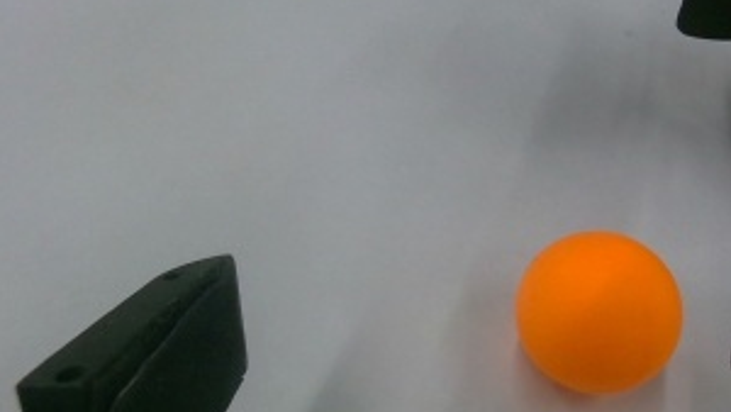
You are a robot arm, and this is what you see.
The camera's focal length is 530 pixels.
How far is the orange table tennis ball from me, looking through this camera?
approximately 0.116 m
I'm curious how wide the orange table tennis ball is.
approximately 0.038 m
